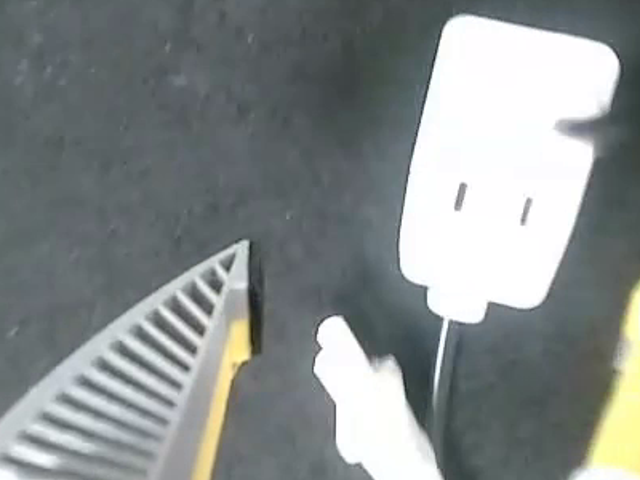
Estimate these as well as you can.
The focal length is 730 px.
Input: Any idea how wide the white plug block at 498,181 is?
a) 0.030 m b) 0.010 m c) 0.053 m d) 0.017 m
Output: a)
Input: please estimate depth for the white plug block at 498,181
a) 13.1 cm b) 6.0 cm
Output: a)
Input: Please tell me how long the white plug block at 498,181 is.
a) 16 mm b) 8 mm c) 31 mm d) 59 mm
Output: d)
